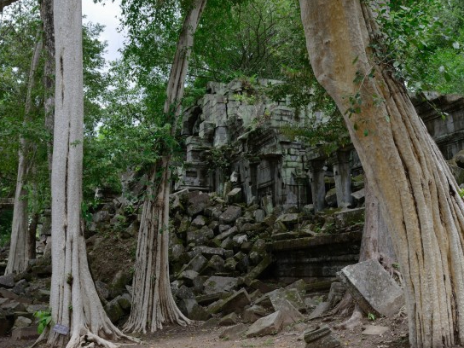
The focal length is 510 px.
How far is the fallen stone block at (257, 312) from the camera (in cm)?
696.9
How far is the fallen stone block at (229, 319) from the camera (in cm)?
722.3
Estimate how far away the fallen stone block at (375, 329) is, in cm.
503.3
